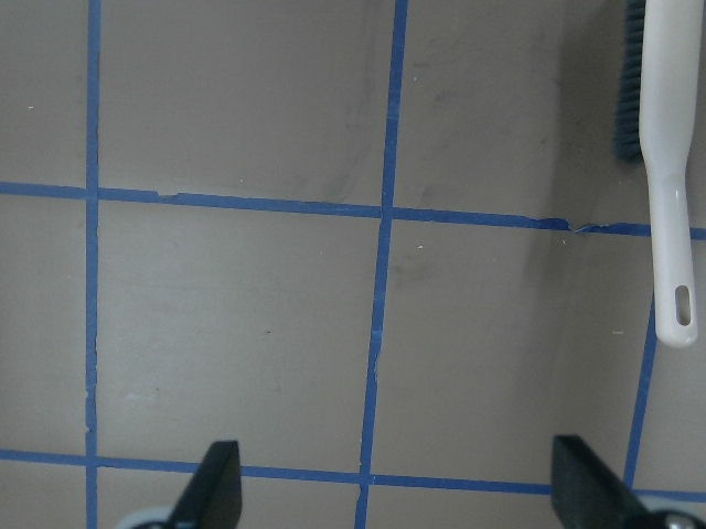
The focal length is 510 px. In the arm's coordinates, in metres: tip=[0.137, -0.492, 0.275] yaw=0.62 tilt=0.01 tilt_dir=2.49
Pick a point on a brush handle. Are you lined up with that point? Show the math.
Brush handle: pixel (673, 21)
Where the gripper would land: (371, 306)
Error right in the picture ≈ 0.212 m
Error up in the picture ≈ 0.209 m
Picture right, in the arm's axes = (cos(yaw), sin(yaw)) = (cos(0.62), sin(0.62)) = (0.814, 0.581)
Picture up, in the arm's axes = (-sin(yaw), cos(yaw)) = (-0.581, 0.814)
Move = error right × picture right + error up × picture up = 0.212 × (0.814, 0.581) + 0.209 × (-0.581, 0.814) = (0.051, 0.293) m
Target = tip + move = (0.137, -0.492) + (0.051, 0.293) = (0.188, -0.199) m
Distance to move = √(0.051² + 0.293²) = 0.297 m
Lined up (within 0.02 m)? 0.297 ≥ 0.02, so no
